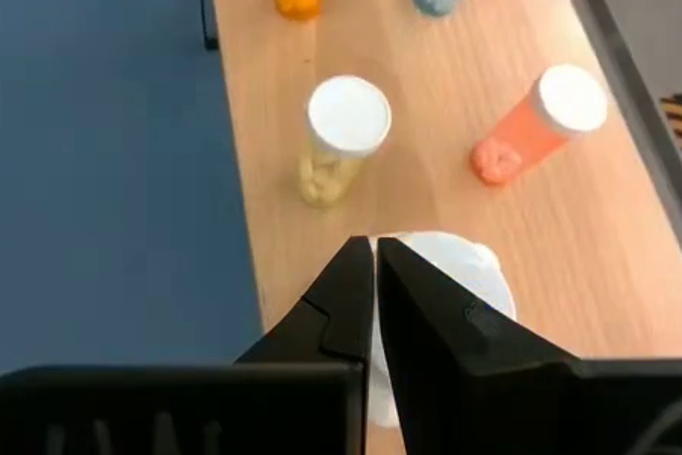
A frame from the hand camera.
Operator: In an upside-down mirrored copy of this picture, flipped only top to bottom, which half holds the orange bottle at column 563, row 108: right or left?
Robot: right
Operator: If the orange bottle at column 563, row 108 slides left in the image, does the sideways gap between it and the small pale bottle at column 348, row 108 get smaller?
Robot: yes
